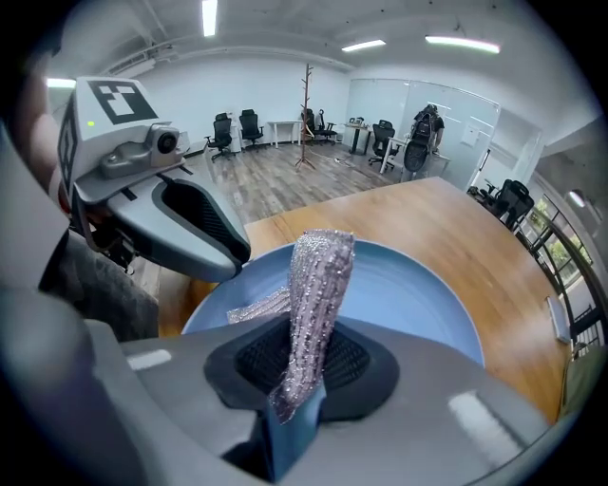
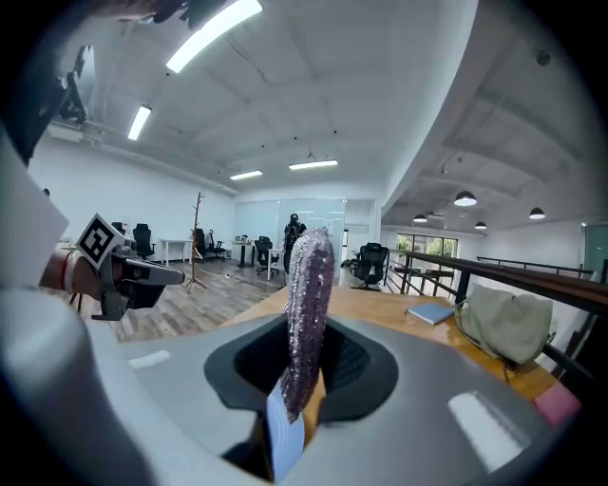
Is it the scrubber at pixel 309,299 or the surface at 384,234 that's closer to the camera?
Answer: The scrubber at pixel 309,299.
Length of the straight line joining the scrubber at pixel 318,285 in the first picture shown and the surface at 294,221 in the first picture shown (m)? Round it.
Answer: 0.16 metres.
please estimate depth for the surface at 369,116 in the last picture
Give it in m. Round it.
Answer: 2.27 metres.
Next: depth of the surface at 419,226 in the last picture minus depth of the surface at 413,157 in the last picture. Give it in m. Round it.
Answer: 3.79 metres.
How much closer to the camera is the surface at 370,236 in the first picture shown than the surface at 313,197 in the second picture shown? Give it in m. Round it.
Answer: 4.25 metres.
